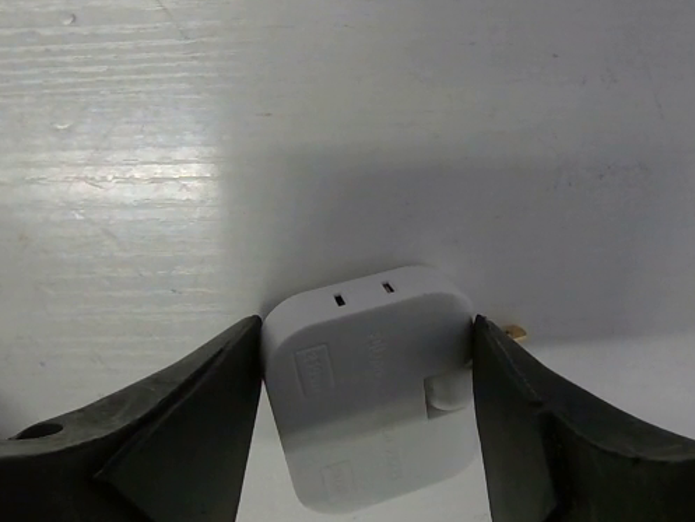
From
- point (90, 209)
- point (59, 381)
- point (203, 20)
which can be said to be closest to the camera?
point (203, 20)

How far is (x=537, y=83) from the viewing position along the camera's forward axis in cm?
12.6

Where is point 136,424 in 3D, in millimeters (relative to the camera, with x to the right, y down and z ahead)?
(-30, 24, 81)

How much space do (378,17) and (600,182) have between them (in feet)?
0.226

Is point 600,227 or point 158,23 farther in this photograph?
point 600,227

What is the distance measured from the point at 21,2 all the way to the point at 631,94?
13.7cm

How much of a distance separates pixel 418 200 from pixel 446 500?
0.370ft

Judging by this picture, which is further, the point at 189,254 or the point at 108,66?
the point at 189,254

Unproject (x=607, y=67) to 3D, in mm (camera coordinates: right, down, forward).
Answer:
(61, -45, 124)

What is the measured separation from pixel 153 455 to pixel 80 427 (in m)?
0.021

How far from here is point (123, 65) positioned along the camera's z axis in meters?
0.125

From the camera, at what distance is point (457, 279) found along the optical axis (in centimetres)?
14.9

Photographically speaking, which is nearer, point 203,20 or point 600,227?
point 203,20

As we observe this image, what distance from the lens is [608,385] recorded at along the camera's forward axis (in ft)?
0.548

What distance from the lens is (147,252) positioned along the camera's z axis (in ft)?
0.479

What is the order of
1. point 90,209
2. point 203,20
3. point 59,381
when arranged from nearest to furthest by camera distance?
point 203,20 → point 90,209 → point 59,381

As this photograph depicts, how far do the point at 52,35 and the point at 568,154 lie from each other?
0.121 m

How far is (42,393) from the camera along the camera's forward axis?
6.58 inches

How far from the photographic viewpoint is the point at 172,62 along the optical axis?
0.125 metres

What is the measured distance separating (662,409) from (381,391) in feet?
0.337

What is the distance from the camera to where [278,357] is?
0.130 m

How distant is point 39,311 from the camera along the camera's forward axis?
15.4cm

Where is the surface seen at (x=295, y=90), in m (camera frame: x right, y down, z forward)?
(-0.012, -0.039, 0.127)
